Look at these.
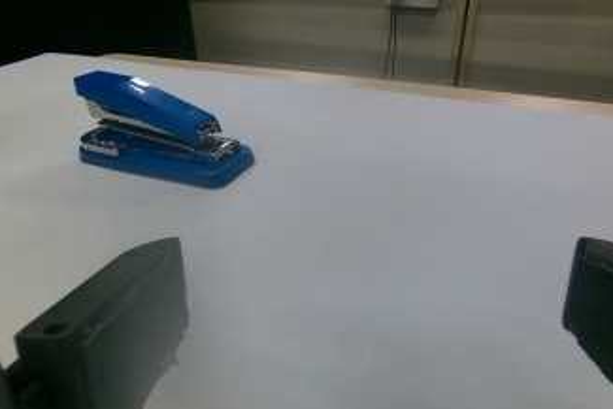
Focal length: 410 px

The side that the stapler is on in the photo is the left.
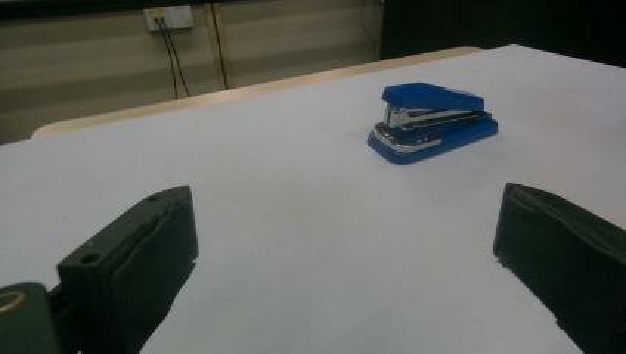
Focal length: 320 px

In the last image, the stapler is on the right.
